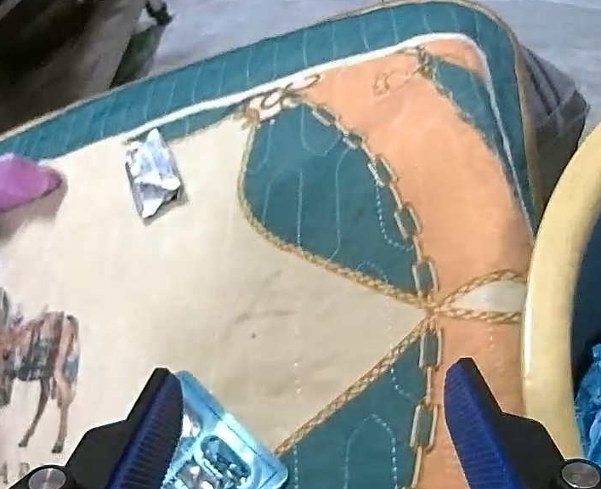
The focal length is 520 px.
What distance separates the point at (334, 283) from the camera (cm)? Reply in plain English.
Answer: The point at (334, 283) has a depth from the camera of 21.3 cm.
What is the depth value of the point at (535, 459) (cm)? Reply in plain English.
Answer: The estimated depth of the point at (535, 459) from the camera is 7.9 cm.
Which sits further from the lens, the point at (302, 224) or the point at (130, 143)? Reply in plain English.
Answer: Comparing how far the point at (130, 143) and the point at (302, 224) are from the camera, the farther is the point at (130, 143).
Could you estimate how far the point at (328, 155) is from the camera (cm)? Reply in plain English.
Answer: The point at (328, 155) appears at a camera distance of 25.3 cm.
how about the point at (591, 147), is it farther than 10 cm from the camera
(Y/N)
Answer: Y.
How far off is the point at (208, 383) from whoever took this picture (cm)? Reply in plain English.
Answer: Relative to the camera, the point at (208, 383) sits at a depth of 21.0 cm.
